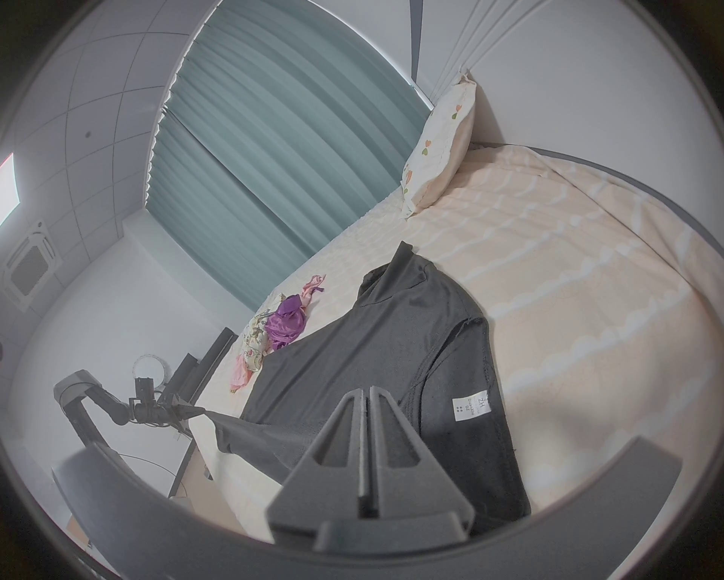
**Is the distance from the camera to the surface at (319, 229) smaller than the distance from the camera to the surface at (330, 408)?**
no

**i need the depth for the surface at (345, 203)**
5.0 ft

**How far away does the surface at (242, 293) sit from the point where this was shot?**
8.1 ft

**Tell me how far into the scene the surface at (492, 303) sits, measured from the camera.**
0.6 ft

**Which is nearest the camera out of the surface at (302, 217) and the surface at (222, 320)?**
the surface at (302, 217)

